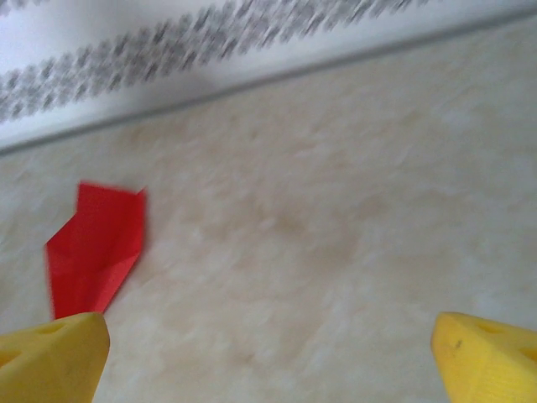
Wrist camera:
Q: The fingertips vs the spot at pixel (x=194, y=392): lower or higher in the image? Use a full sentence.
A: In the image, the fingertips appear higher than the spot at pixel (x=194, y=392).
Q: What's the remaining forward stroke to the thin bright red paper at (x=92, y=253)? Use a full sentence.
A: Along where the gripper points, the separation between its tips and the thin bright red paper at (x=92, y=253) is 9.1 inches.
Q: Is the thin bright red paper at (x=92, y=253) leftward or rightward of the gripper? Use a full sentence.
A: Relative to my fingers, the thin bright red paper at (x=92, y=253) is on my left.
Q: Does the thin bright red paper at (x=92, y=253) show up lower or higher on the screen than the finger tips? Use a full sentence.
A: In the picture, the thin bright red paper at (x=92, y=253) appears higher than the finger tips.
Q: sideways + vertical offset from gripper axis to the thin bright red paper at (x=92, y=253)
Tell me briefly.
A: It's 7.5 inches left and 5.2 inches down.
